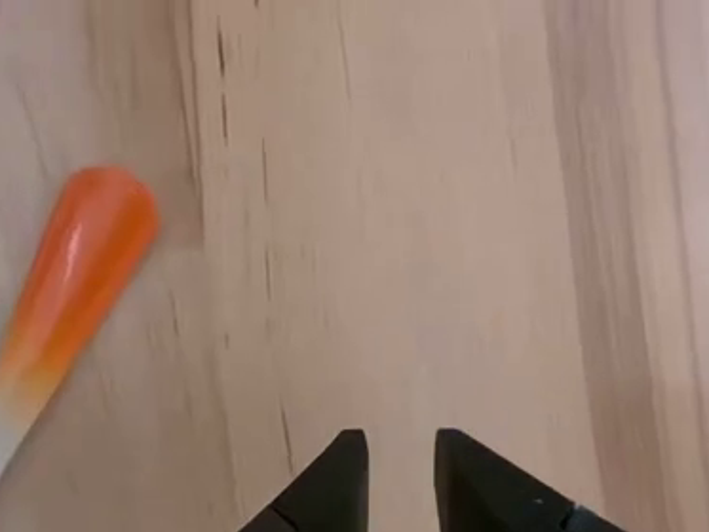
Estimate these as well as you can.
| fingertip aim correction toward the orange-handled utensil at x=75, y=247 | 6.8 centimetres to the left, 3.0 centimetres up. |
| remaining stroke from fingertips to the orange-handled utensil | 3.1 centimetres. |
